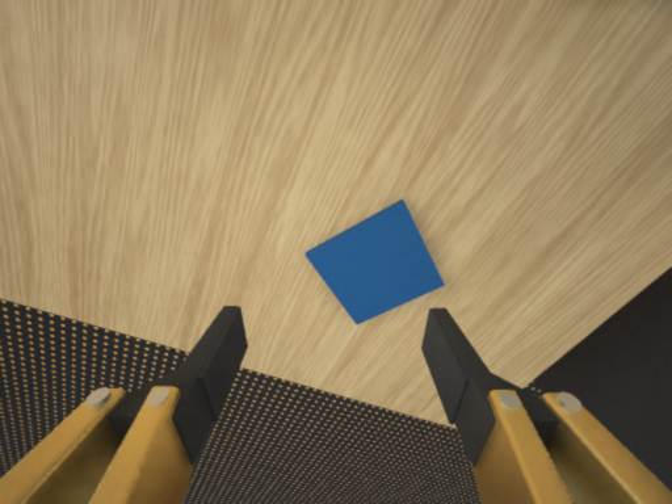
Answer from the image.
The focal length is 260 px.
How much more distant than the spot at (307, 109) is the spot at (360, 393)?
Around 135 mm.
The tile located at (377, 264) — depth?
Around 219 mm.
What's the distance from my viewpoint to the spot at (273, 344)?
Around 269 mm.
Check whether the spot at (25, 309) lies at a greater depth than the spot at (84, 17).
Yep.
